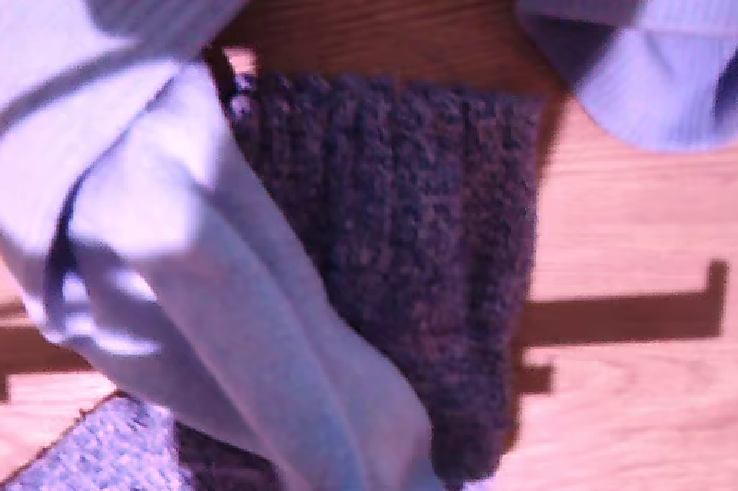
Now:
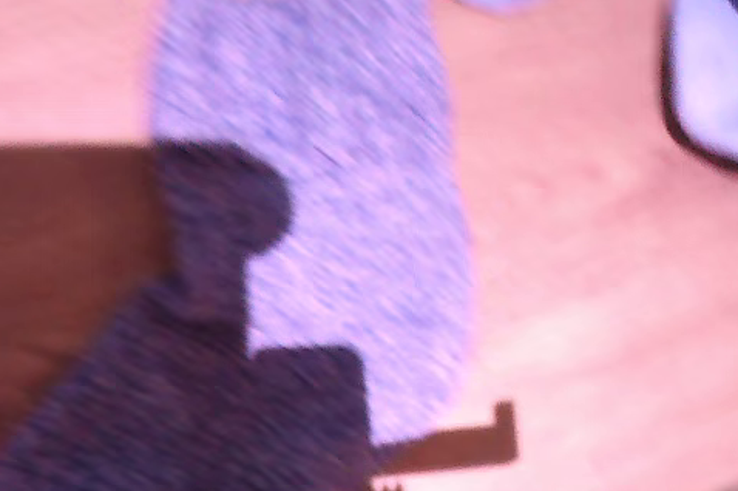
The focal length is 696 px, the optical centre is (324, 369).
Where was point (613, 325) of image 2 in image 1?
out of view
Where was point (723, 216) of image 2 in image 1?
out of view
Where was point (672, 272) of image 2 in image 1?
out of view
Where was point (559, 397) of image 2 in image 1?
out of view
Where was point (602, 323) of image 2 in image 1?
out of view
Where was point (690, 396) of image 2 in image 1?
out of view
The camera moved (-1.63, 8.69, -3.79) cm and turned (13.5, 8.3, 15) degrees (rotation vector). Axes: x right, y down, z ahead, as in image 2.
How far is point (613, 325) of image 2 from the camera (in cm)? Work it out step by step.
Same point in image 1: out of view, so can't triangulate
Estimated depth ~ 23.1 cm
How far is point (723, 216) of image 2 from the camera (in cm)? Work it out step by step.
Same point in image 1: out of view, so can't triangulate
Estimated depth ~ 24.0 cm
